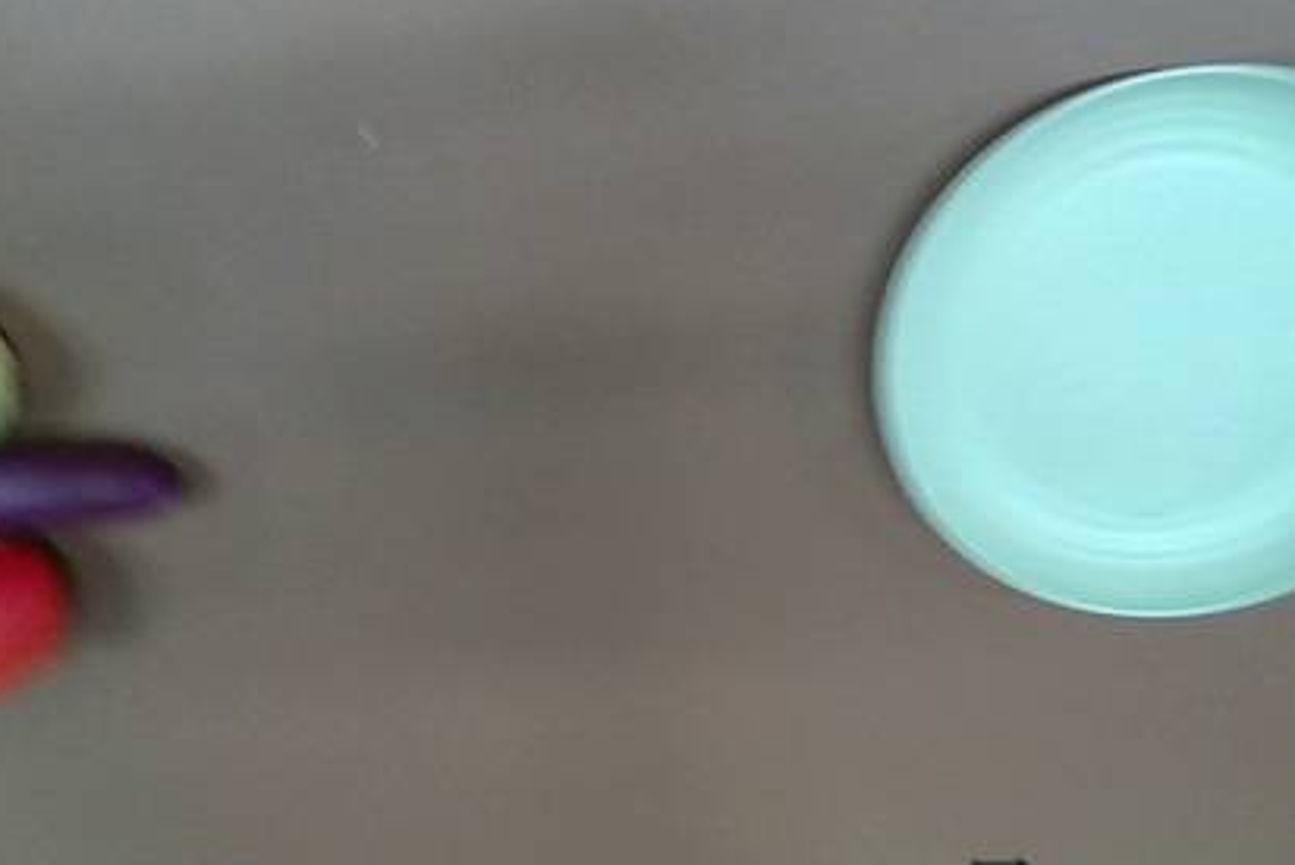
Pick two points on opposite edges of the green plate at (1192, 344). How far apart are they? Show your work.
Real size ≈ 22.3 cm
Edges: (1191, 70), (1191, 611)
Size in pixels = 611 − 70 = 541 px
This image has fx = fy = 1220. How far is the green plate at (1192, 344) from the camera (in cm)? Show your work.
Distance from the camera = focal length × real size ÷ size in pixels = 1220 × 22.3 ÷ 541 = 50.3 cm
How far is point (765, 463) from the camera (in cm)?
53.3
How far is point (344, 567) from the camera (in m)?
0.583
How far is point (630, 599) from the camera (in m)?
0.571
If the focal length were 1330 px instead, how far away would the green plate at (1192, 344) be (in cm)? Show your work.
Distance from the camera = focal length × real size ÷ size in pixels = 1330 × 22.3 ÷ 541 = 54.8 cm
